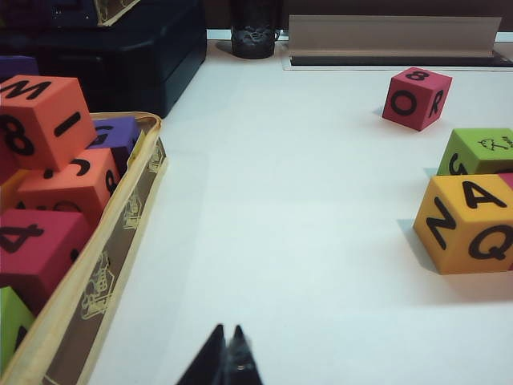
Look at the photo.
Teleop here, how wide is the magenta block at pixel (x=418, y=90) so I can set the jaws?
6.7 cm.

How far is the lime-green umbrella block at pixel (x=474, y=150) from where the picture was taken?
29.6 cm.

How far does the lime-green umbrella block at pixel (x=474, y=150) sit from the magenta block at pixel (x=418, y=90)?
13.2 cm.

Figure out whether the yellow-orange block at pixel (x=463, y=220) or the magenta block at pixel (x=418, y=90) is nearer the camera.
The yellow-orange block.

